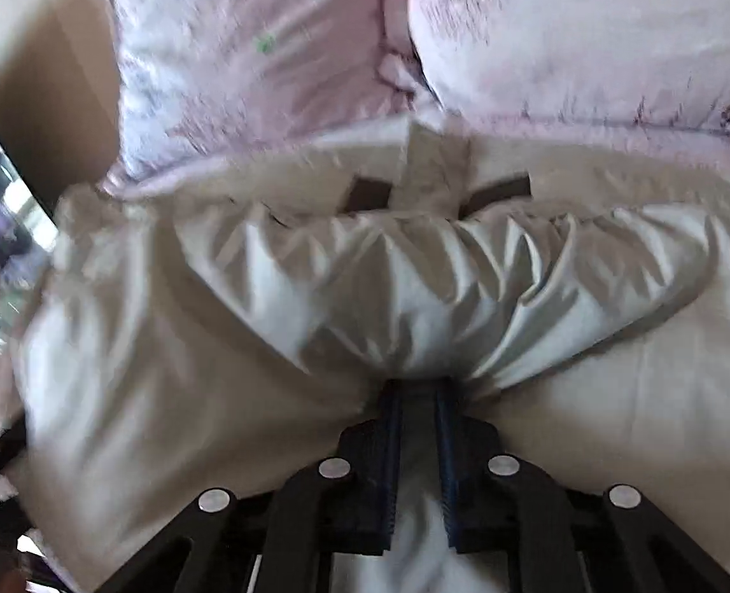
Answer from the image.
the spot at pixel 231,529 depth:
6.1 cm.
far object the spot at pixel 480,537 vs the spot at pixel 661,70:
The spot at pixel 661,70.
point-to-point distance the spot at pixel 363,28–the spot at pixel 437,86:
10.9 cm.
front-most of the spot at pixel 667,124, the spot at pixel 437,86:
The spot at pixel 667,124.
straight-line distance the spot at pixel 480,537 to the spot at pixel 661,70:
37.5 cm.
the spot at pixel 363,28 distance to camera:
35.6 cm.
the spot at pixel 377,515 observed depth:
6.4 cm.
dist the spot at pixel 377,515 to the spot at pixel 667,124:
40.1 cm.
